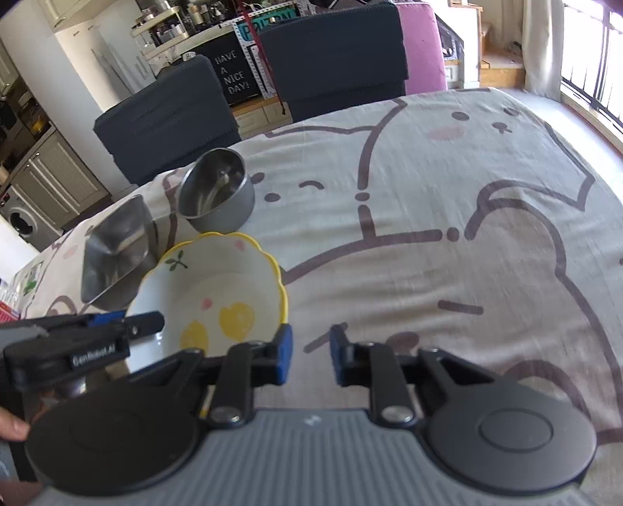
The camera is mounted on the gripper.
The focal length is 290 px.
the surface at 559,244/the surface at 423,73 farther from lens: The surface at 423,73
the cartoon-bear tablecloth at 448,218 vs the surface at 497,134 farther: The surface at 497,134
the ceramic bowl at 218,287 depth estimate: 24.6 centimetres
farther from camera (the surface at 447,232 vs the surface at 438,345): The surface at 447,232
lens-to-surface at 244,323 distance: 22.1 centimetres
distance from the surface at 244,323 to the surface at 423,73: 178.1 centimetres
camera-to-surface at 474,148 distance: 27.2 centimetres
